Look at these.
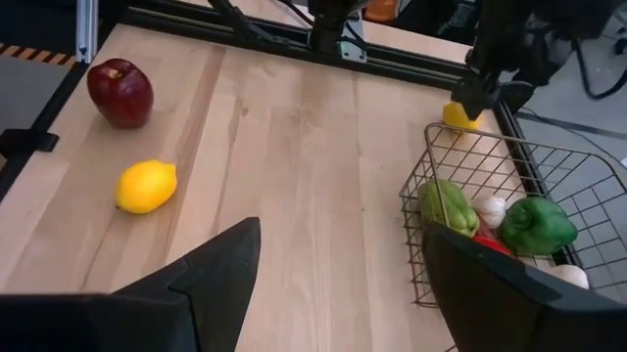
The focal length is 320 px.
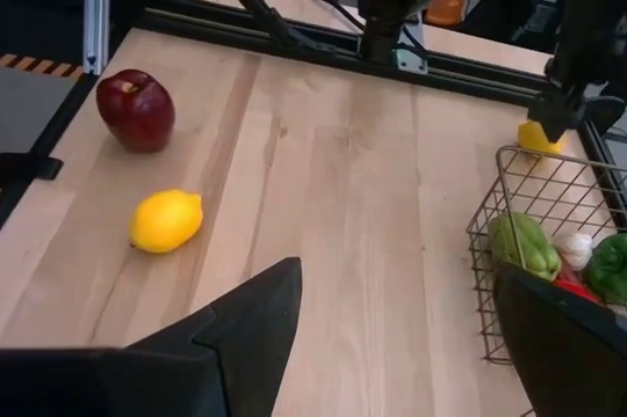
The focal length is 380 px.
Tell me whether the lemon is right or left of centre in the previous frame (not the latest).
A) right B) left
B
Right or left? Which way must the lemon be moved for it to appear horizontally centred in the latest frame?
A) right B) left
A
